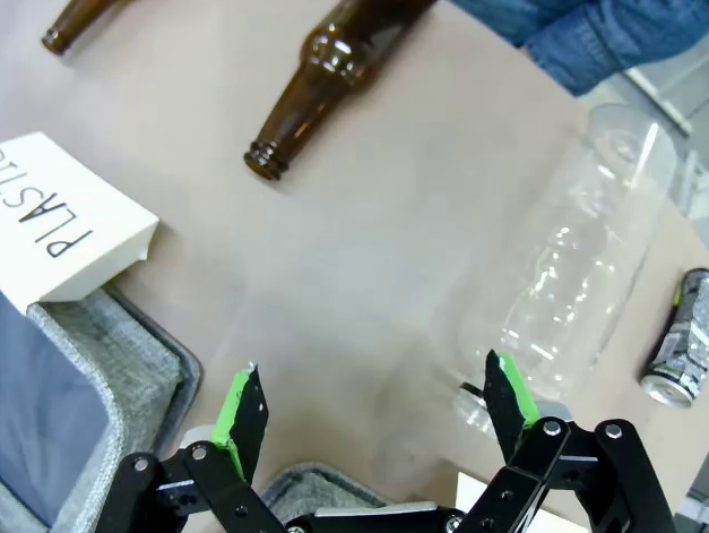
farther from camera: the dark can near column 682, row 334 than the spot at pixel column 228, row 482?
Yes
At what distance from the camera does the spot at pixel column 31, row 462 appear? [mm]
Around 204 mm.
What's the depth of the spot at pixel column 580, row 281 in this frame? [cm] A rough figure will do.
I'd say 27 cm.
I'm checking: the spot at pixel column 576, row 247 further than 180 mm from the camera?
Yes
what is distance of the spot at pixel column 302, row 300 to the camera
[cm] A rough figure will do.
Roughly 25 cm.
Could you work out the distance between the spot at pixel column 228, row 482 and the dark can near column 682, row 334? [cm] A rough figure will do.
My estimate is 33 cm.
